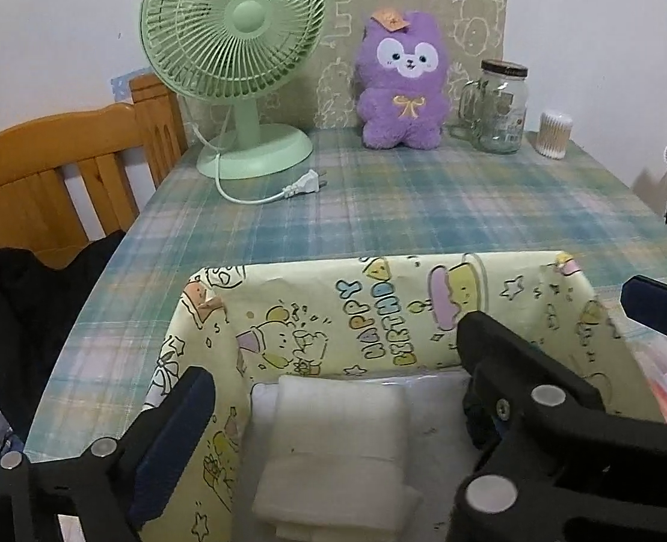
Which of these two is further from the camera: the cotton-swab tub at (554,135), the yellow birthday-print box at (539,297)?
The cotton-swab tub
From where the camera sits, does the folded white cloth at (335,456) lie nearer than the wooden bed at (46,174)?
Yep
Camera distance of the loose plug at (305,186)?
41.6 centimeters
